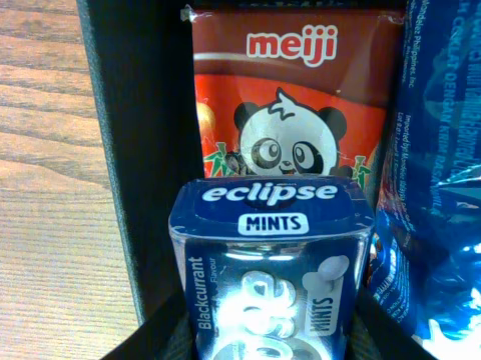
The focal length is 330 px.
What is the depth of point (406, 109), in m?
0.08
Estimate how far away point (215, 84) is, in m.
0.09
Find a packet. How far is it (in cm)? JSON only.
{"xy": [272, 233], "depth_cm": 6.0}
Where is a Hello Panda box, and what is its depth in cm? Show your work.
Position in the image: (294, 64)
Edge pixels: (197, 95), (388, 99)
Size in pixels = √((388 - 197)² + (99 - 95)²) = 191 px
Actual size ≈ 5.2 cm
Depth = focal length · actual size / size in pixels = 330 · 5.2 / 191 = 9.0 cm
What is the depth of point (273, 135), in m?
0.09
